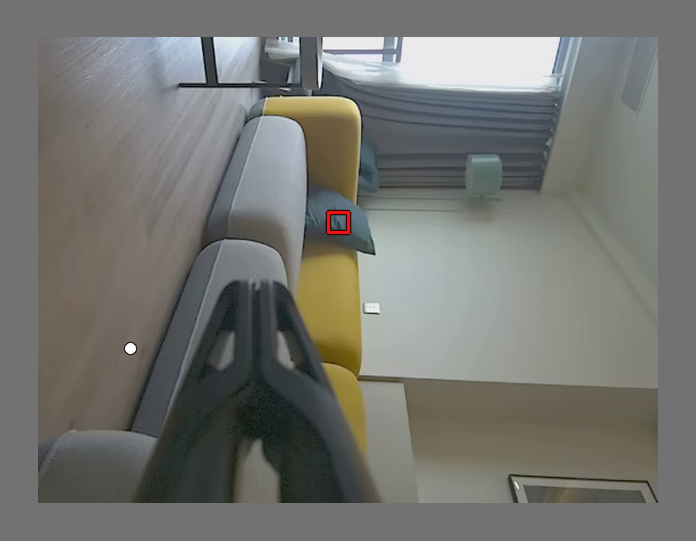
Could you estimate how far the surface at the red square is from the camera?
Looks like 2.82 metres.

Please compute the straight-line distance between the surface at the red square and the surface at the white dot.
Looks like 1.62 metres.

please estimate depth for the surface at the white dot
I'd estimate 1.34 metres.

